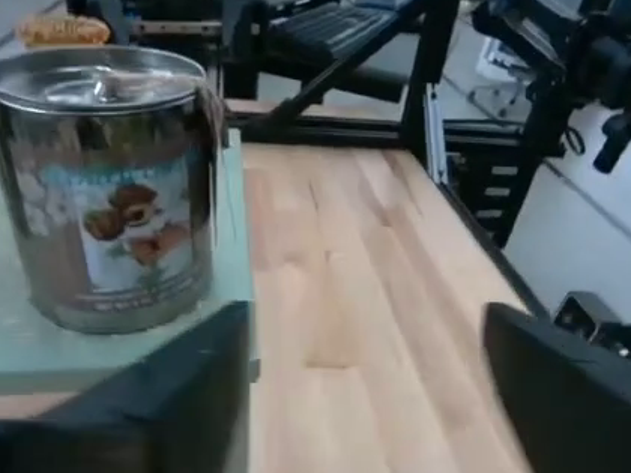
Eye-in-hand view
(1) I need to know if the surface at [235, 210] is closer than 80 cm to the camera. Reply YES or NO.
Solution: YES.
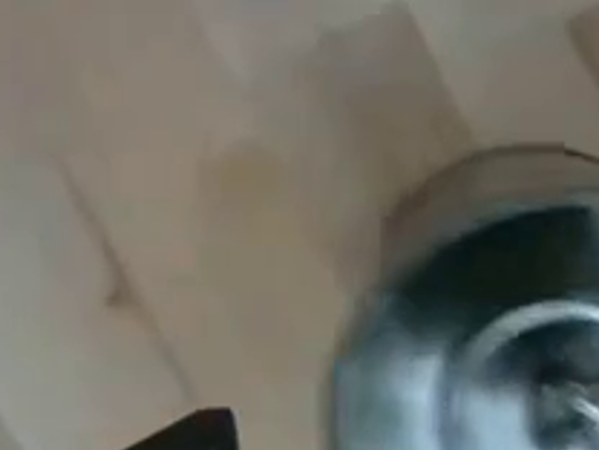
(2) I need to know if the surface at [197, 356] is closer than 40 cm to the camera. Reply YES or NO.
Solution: YES.
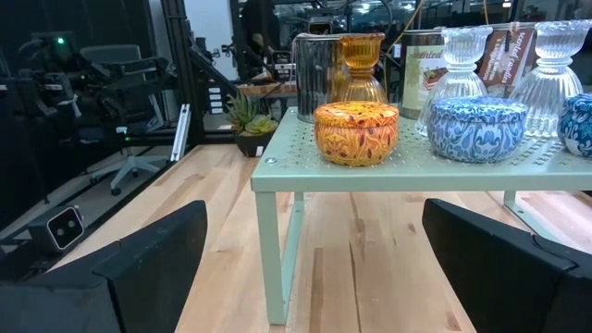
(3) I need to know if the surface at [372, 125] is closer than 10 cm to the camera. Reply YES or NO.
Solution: NO.
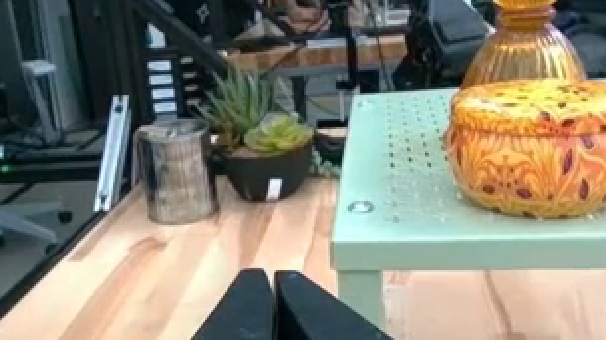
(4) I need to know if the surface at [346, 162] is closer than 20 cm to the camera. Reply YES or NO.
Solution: NO.
